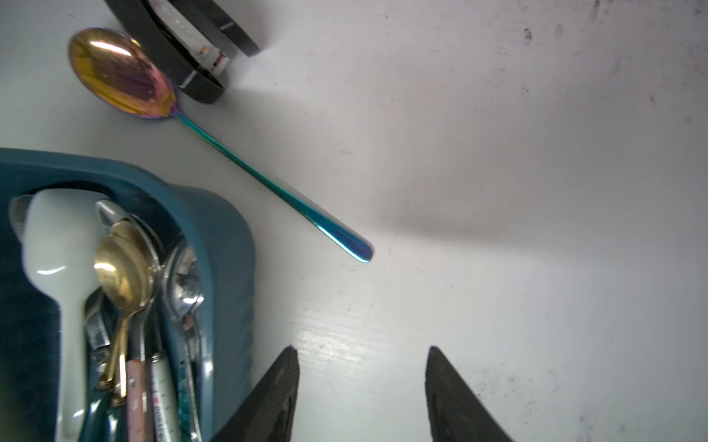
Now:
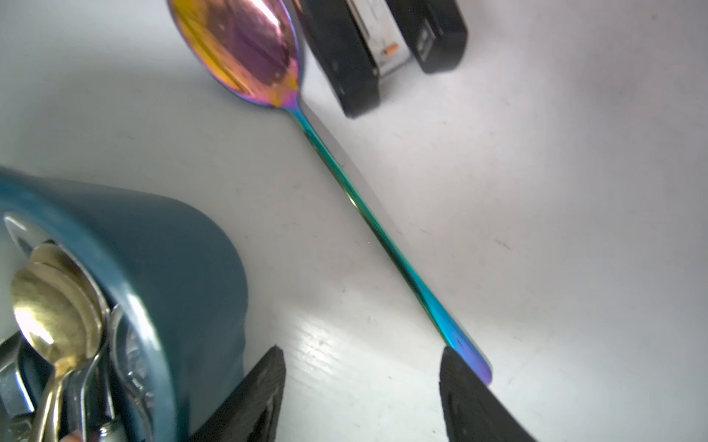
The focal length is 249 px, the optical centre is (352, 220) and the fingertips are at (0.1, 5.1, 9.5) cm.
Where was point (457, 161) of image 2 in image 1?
[293, 106]
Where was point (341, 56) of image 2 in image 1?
[169, 65]
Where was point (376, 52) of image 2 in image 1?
[195, 55]
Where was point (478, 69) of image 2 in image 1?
[284, 40]
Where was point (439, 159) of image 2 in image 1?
[280, 110]
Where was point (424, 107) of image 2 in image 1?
[257, 79]
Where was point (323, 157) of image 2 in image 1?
[205, 139]
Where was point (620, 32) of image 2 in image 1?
out of view
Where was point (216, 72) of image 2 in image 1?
[118, 106]
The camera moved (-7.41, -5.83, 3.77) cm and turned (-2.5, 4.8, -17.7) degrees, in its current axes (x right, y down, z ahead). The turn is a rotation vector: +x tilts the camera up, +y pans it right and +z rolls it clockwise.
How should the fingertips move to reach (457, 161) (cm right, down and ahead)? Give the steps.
In image 1: (293, 106)
Lens distortion: small
Without the rotation = (293, 106) rotated by (2.5, -4.8, 17.7) degrees = (310, 74)
Shift in x = 310 - 457 = -147 px
Pixels from centre = 310 - 352 = -42 px
Depth = (focal length * move right - pixels from centre * move ahead) / shift = (249 * (-7.41) - (-42) * 3.77) / (-147) = (-1845.09 - (-158.34)) / (-147) = -1686.75 / (-147) = 11.5 cm
Right of the camera: about 4.8 cm
Down from the camera: about -2.5 cm
From the fingertips = (right, down, depth) - fingertips = (4.8, -2.5, 11.5) - (0.1, 5.1, 9.5) = (4.7, -7.6, 2.0) cm
If I closed now, would that point be between the fingertips? no
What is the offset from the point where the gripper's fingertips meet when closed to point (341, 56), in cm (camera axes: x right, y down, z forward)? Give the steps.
In image 1: (169, 65)
Lens distortion: small
Without the rotation = (169, 65) rotated by (2.5, -4.8, 17.7) degrees = (193, -18)
Shift in x = 193 - 341 = -148 px
Pixels from centre = 193 - 352 = -159 px
Depth = (focal length * move right - pixels from centre * move ahead) / shift = (249 * (-7.41) - (-159) * 3.77) / (-148) = (-1845.09 - (-599.43)) / (-148) = -1245.66 / (-148) = 8.4 cm
Right of the camera: about -0.4 cm
Down from the camera: about -5.2 cm
From the fingertips = (right, down, depth) - fingertips = (-0.4, -5.2, 8.4) - (0.1, 5.1, 9.5) = (-0.5, -10.3, -1.1) cm
If I closed now, would that point be between the fingertips? no
